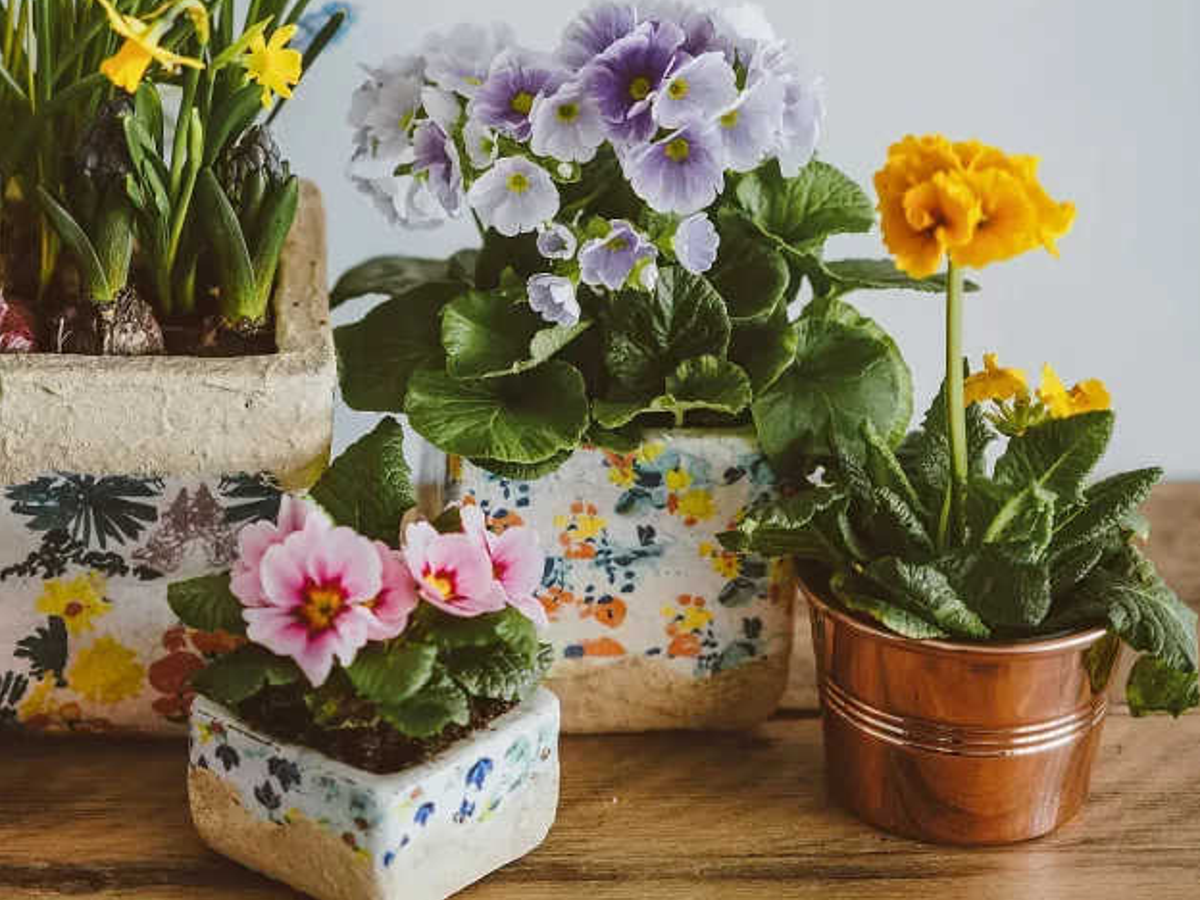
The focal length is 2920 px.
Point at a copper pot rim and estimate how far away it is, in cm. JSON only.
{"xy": [947, 645], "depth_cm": 89.0}
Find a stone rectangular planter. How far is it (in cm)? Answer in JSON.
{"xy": [118, 504], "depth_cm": 93.7}
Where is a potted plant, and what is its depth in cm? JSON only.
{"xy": [110, 187], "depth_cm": 96.6}
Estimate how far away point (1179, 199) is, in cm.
113.8
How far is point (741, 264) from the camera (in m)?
0.978
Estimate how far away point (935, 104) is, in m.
1.120
